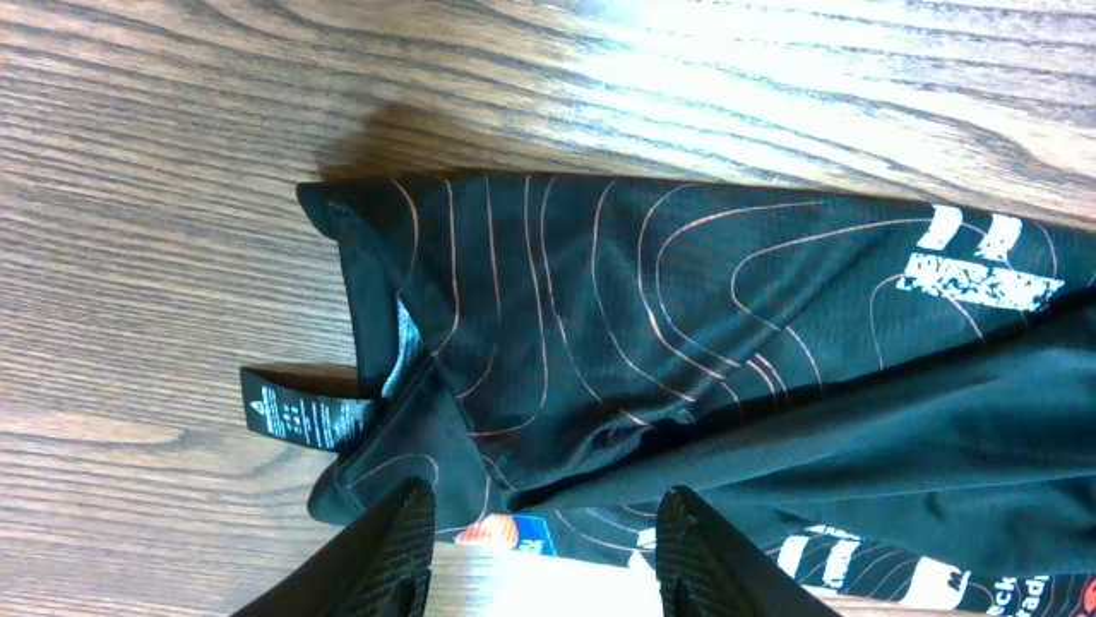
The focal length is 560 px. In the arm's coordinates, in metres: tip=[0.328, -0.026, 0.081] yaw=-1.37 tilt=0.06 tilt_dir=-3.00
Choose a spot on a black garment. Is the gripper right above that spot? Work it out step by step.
Black garment: at (747, 343)
Going straight down, the gripper lands at: (548, 292)
Gap right in the picture ~ 0.062 m
Gap up in the picture ~ -0.017 m
Picture right, in the arm's axes = (cos(yaw), sin(yaw)) = (cos(-1.37), sin(-1.37)) = (0.199, -0.980)
Picture up, in the arm's axes = (-sin(yaw), cos(yaw)) = (0.980, 0.199)
Move = gap right * picture right + gap up * picture up = 0.062 * (0.199, -0.980) + (-0.017) * (0.980, 0.199) = (-0.004, -0.064) m
New position = tip + move = (0.328, -0.026) + (-0.004, -0.064) = (0.324, -0.090) m
Length of the move = sqrt((-0.004)**2 + (-0.064)**2) = 0.064 m
Lined up (within 0.02 m)? 0.064 >= 0.02, so no
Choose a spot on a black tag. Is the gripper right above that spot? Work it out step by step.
Black tag: at (314, 420)
Going straight down, the gripper lands at: (548, 292)
Gap right in the picture ~ -0.083 m
Gap up in the picture ~ -0.056 m
Picture right, in the arm's axes = (cos(yaw), sin(yaw)) = (cos(-1.37), sin(-1.37)) = (0.199, -0.980)
Picture up, in the arm's axes = (-sin(yaw), cos(yaw)) = (0.980, 0.199)
Move = gap right * picture right + gap up * picture up = -0.083 * (0.199, -0.980) + (-0.056) * (0.980, 0.199) = (-0.071, 0.070) m
New position = tip + move = (0.328, -0.026) + (-0.071, 0.070) = (0.257, 0.044) m
Length of the move = sqrt((-0.071)**2 + 0.070**2) = 0.100 m
Lined up (within 0.02 m)? 0.100 >= 0.02, so no
